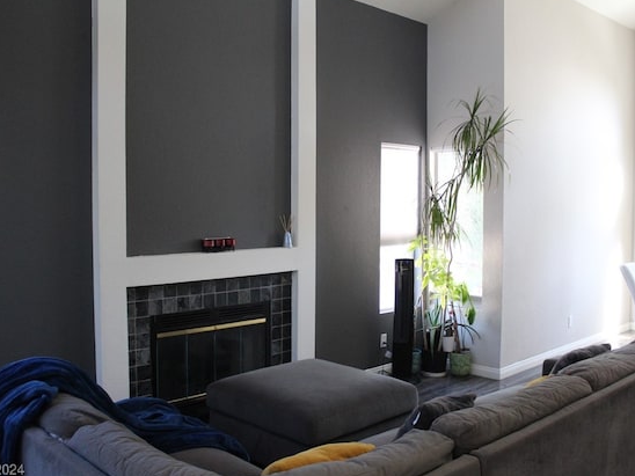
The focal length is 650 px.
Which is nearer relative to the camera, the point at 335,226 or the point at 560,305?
the point at 335,226

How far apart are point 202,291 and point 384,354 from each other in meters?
1.97

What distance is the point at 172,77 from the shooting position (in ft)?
13.8

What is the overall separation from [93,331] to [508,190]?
3.47 meters

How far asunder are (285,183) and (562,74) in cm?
309

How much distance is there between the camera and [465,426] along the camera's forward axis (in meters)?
2.02

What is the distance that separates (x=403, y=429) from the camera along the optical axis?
2343 mm

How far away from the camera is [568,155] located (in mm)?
6249

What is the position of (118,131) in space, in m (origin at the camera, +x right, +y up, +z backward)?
(-1.17, 0.63, -3.87)

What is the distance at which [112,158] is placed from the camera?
152 inches

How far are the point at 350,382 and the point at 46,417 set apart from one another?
1685 millimetres

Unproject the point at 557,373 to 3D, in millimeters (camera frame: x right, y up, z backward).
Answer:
(1031, -581, -2778)

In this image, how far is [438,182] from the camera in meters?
6.04

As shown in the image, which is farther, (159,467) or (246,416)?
(246,416)

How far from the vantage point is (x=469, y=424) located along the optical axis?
2.03m

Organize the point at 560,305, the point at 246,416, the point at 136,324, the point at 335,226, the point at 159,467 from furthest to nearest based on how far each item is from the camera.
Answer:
the point at 560,305
the point at 335,226
the point at 136,324
the point at 246,416
the point at 159,467

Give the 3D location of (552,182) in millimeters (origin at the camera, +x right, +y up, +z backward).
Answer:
(2182, 517, -6024)

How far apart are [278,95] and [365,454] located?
345cm

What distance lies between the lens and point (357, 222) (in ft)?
17.9

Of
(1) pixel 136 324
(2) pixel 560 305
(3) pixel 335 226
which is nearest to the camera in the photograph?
(1) pixel 136 324

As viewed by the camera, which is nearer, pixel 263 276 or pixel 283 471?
pixel 283 471

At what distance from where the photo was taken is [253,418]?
134 inches

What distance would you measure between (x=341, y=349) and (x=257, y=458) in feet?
6.69
